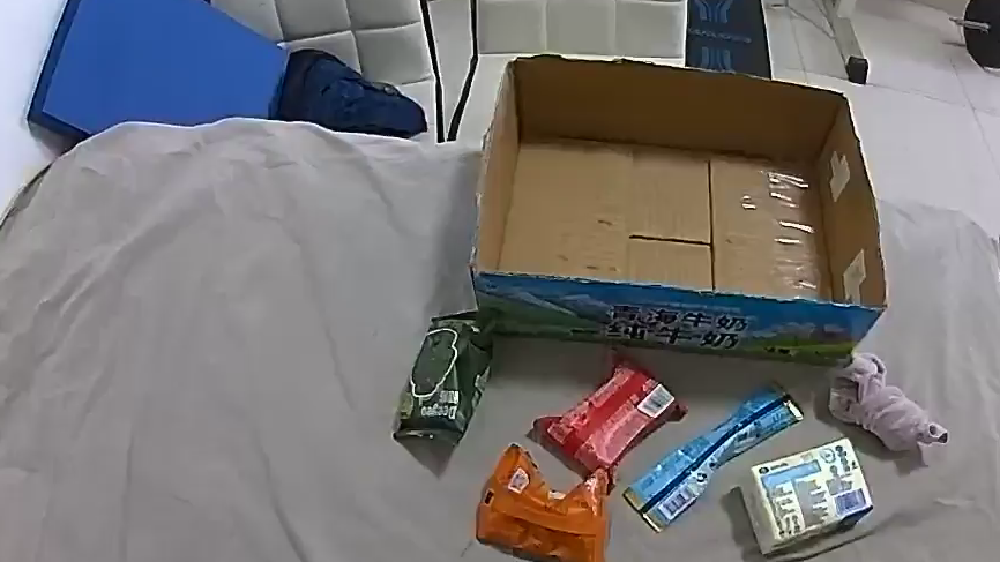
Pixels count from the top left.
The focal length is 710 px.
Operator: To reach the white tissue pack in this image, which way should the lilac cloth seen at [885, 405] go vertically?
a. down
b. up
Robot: a.
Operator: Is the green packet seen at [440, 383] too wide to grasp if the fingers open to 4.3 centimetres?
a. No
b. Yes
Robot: b.
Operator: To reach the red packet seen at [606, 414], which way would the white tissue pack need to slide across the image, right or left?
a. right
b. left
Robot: b.
